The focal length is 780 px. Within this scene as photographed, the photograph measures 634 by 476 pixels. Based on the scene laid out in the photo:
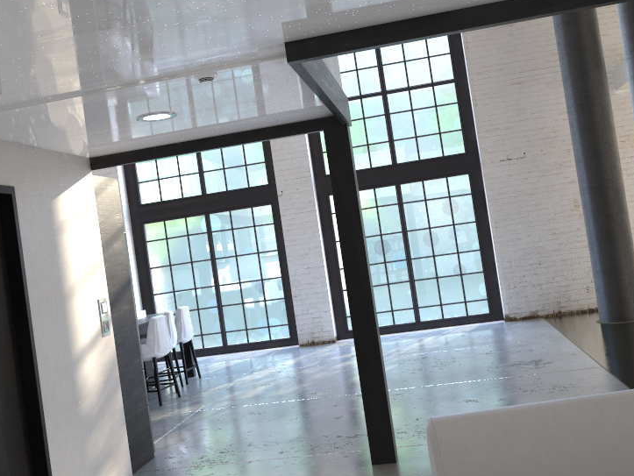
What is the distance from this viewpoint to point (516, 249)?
11180 mm

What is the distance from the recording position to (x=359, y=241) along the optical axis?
5019mm

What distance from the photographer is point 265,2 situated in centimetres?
264

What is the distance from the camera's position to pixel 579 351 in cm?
807

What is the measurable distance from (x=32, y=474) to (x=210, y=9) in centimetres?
292

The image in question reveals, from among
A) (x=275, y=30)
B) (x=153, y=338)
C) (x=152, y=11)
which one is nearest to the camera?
(x=152, y=11)

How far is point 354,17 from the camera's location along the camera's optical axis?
2972 mm

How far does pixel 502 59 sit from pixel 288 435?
7.11 metres

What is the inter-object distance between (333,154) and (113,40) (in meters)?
2.39

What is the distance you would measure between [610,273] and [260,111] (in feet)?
21.3

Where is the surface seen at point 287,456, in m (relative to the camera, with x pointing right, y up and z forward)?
(-0.21, -1.54, 5.52)

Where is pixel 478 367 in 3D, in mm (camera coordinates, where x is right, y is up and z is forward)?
(1628, -1310, 7924)

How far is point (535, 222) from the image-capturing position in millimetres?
11136

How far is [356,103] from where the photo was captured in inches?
466

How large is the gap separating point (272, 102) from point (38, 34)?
1.92m

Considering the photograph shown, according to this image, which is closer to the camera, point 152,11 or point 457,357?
point 152,11

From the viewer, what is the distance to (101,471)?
195 inches

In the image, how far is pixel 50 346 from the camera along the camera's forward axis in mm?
4543

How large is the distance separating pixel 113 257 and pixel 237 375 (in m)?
4.20

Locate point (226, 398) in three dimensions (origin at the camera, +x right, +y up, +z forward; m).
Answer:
(-0.95, -1.68, 8.17)

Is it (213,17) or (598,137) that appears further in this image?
(598,137)

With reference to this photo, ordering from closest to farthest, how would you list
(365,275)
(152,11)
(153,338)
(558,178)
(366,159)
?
(152,11) < (365,275) < (153,338) < (558,178) < (366,159)

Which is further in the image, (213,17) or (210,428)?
(210,428)
